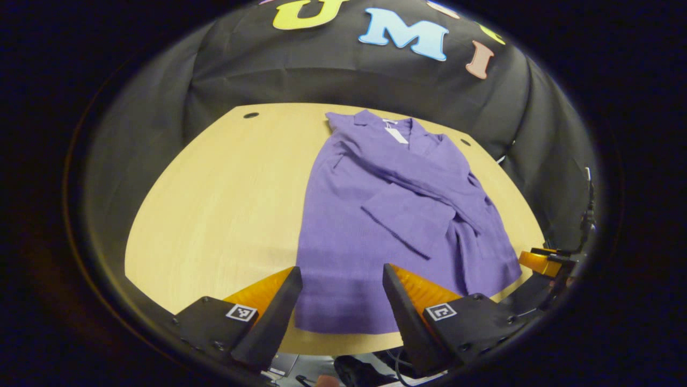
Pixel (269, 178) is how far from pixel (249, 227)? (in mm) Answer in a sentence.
The 3D distance between pixel (249, 227) and pixel (269, 178) comes to 118 mm.
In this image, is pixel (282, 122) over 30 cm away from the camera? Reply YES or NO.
YES
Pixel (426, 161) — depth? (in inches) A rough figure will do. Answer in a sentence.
From where the picture was taken, pixel (426, 161) is about 15 in away.
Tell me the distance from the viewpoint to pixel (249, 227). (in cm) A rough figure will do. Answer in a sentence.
Along the camera's viewing axis, pixel (249, 227) is 23 cm out.
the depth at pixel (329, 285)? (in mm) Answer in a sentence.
Measured from the camera, pixel (329, 285) is 184 mm away.
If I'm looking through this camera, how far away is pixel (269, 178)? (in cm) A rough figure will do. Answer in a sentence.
The estimated depth of pixel (269, 178) from the camera is 30 cm.
